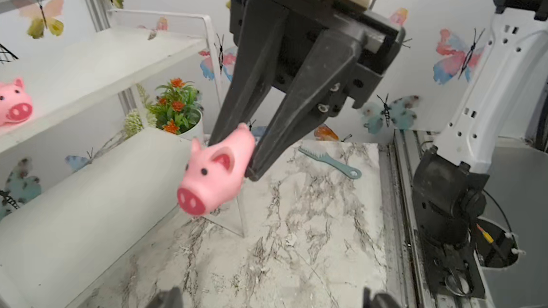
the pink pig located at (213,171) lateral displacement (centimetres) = 2 to the left
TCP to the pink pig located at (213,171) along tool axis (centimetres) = 5
